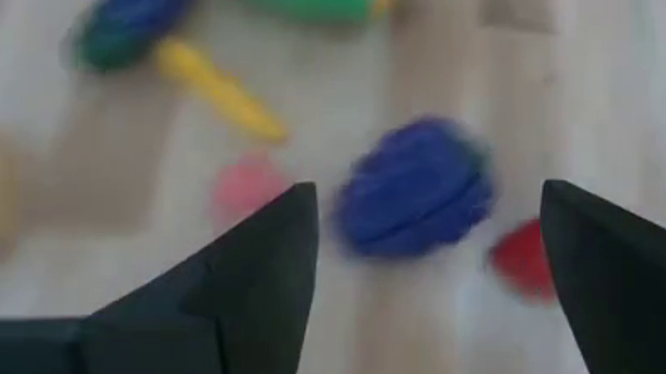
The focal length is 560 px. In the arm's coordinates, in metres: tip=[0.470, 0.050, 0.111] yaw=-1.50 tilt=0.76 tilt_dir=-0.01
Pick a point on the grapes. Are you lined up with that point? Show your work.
Grapes: pixel (415, 187)
Going straight down, the gripper lands at: (382, 271)
Offset right in the image: about 0.009 m
Offset up in the image: about 0.023 m
Image right, in the arm's axes = (cos(yaw), sin(yaw)) = (cos(-1.50), sin(-1.50)) = (0.071, -0.997)
Image up, in the arm's axes = (-sin(yaw), cos(yaw)) = (0.997, 0.071)
Move = offset right * image right + offset up * image up = 0.009 * (0.071, -0.997) + 0.023 * (0.997, 0.071) = (0.024, -0.007) m
New position = tip + move = (0.470, 0.050) + (0.024, -0.007) = (0.494, 0.043) m
Length of the move = sqrt(0.024^2 + (-0.007)^2) = 0.025 m
Lined up (within 0.02 m)? 0.025 >= 0.02, so no
